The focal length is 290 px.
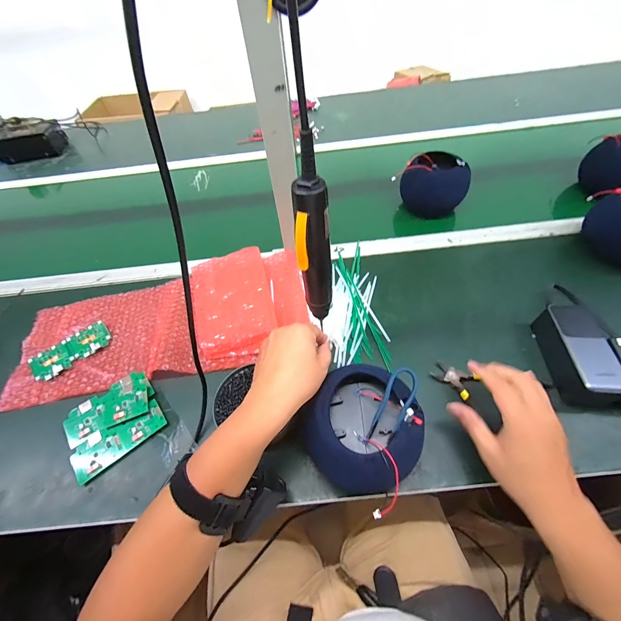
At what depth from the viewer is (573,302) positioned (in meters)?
0.470

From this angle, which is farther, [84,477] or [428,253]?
[428,253]

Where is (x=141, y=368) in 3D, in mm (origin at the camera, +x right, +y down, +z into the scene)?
(-264, 91, 461)

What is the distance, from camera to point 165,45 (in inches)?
70.85

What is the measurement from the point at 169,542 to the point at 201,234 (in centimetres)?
59.4

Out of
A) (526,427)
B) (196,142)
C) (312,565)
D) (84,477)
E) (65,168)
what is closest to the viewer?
(526,427)

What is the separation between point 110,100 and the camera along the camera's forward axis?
78.68 inches

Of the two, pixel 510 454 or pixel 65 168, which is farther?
pixel 65 168

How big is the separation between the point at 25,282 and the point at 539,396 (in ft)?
2.856

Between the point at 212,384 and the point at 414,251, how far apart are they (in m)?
0.440

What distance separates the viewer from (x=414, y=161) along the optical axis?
607 millimetres

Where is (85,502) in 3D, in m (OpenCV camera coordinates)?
(-0.276, 0.235, 0.361)

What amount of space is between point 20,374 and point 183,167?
628 millimetres

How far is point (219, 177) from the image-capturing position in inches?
31.48

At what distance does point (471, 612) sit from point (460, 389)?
287mm

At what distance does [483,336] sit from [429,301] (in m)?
0.099

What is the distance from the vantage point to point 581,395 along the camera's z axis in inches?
15.56

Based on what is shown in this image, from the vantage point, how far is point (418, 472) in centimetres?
35.7

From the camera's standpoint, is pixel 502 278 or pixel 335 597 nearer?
pixel 335 597

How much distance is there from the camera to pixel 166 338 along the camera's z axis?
461mm

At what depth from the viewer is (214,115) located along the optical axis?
3.454ft

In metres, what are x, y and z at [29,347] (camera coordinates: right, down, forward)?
(-0.465, 0.062, 0.489)

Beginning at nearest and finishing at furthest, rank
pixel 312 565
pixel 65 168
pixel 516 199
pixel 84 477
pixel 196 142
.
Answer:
pixel 84 477, pixel 312 565, pixel 516 199, pixel 65 168, pixel 196 142
